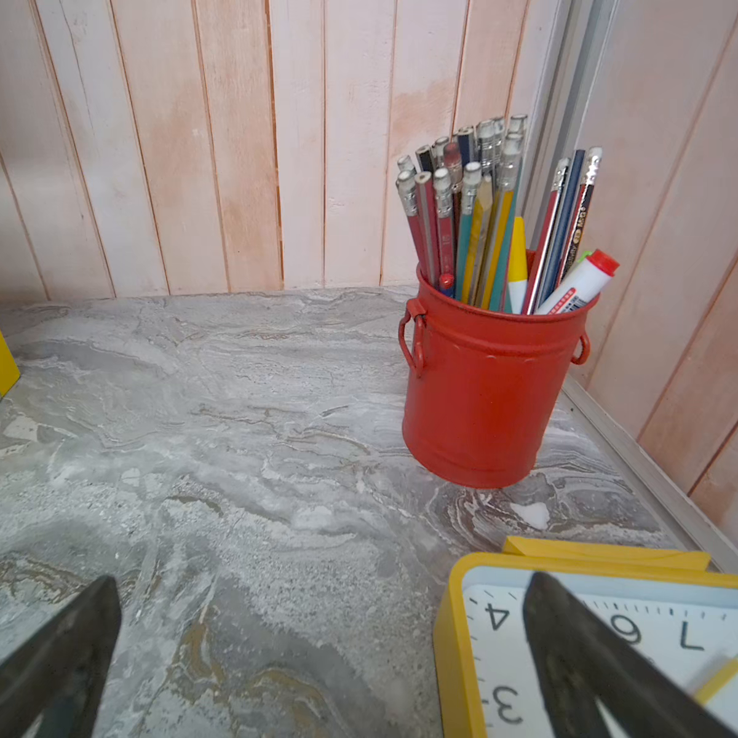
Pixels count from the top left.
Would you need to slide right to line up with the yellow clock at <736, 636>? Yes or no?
Yes

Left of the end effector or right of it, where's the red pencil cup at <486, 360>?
Right

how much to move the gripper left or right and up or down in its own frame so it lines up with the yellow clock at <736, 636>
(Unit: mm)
Right 167 mm, down 81 mm

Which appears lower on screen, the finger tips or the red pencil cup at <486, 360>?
The finger tips

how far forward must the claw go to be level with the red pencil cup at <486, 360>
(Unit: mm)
135 mm

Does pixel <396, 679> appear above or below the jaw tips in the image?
Below

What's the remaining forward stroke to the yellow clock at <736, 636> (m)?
0.043 m

